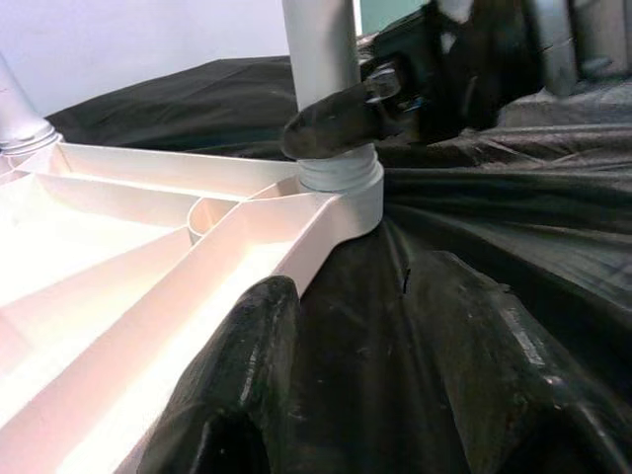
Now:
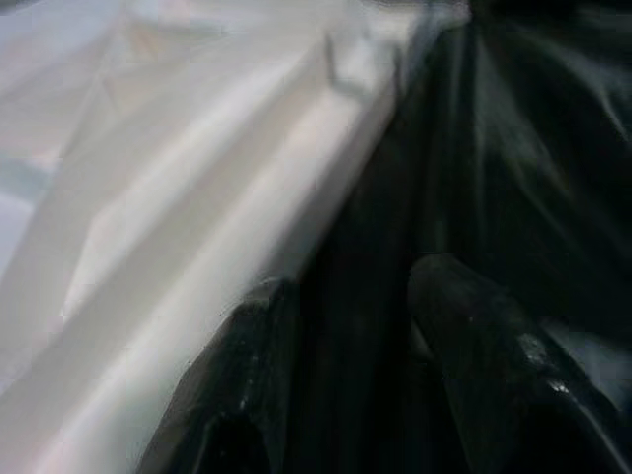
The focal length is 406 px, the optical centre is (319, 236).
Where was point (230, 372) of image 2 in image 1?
on the gripper
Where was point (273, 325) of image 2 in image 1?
on the gripper
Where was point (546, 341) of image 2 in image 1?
on the gripper
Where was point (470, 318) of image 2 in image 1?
on the gripper
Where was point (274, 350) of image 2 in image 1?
on the gripper
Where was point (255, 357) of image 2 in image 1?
on the gripper
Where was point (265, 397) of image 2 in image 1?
on the gripper
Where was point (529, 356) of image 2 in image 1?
on the gripper
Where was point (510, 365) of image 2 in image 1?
on the gripper
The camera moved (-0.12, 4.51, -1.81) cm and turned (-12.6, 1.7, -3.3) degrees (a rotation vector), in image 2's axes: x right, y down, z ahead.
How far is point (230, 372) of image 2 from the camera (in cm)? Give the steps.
Match in image 1: it moves with the camera, so can't triangulate
Depth by eye ≈ 6.3 cm
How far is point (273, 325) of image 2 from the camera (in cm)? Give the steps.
Match in image 1: it moves with the camera, so can't triangulate
Depth by eye ≈ 7.4 cm
